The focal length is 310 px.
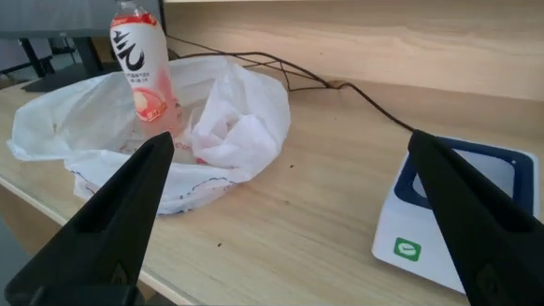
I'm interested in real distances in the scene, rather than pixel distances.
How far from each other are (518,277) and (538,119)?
0.509 metres

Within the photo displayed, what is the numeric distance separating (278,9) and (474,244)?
638mm

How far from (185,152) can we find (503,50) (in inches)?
20.39

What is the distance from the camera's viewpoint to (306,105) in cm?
54.6

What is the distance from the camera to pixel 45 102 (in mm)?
431

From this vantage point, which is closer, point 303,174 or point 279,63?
point 303,174

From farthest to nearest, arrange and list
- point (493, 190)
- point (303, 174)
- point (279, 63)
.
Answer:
point (279, 63) → point (303, 174) → point (493, 190)

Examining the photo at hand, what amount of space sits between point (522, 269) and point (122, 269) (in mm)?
94

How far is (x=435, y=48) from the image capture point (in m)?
0.525

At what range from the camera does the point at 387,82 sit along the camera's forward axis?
596mm

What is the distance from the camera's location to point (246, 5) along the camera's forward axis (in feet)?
2.167

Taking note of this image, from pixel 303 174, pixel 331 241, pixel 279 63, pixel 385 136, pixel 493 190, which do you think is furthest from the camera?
pixel 279 63

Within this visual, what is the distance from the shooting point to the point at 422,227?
23.0cm

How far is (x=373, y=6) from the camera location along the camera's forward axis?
54.2 cm

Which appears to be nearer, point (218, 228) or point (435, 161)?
point (435, 161)

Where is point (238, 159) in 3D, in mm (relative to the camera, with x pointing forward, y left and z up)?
(368, 40, -8)

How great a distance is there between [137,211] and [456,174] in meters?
0.096

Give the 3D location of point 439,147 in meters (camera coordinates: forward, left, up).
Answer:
(0.104, -0.058, 0.002)

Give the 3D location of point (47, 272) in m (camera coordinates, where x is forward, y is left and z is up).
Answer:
(0.064, 0.047, -0.025)

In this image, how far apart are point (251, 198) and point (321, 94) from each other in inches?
11.81

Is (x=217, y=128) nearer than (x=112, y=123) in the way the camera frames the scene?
Yes

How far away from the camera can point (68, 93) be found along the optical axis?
447 millimetres

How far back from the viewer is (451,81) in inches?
21.20
